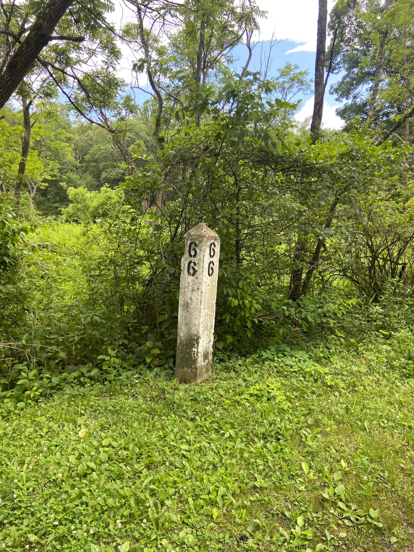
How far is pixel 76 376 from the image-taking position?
12.1ft

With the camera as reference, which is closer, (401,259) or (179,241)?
(179,241)

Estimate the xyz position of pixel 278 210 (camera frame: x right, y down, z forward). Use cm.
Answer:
(88, -80, 396)

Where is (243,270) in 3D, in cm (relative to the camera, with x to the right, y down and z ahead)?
(48, -7, 429)

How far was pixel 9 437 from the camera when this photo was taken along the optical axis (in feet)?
8.50

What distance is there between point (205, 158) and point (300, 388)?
298 centimetres

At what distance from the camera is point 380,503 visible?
2076mm

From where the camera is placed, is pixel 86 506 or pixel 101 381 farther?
pixel 101 381

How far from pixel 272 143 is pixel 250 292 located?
1.82 meters

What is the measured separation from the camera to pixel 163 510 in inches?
78.4

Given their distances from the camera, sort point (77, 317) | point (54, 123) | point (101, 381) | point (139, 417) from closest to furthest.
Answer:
point (139, 417)
point (101, 381)
point (77, 317)
point (54, 123)

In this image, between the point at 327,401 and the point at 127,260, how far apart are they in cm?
305

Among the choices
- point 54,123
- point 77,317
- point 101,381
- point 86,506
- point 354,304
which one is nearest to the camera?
point 86,506

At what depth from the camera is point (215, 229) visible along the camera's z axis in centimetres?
431

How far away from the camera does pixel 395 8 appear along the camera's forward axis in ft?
34.2

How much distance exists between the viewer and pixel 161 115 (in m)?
11.4

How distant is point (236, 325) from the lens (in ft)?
13.9

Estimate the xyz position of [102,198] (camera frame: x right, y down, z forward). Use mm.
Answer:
(-5990, -4458, 18625)

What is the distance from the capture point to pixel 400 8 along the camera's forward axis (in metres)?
10.5

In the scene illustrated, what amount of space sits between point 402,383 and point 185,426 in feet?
8.04

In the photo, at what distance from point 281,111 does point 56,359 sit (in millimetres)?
4074

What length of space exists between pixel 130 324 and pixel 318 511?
312cm
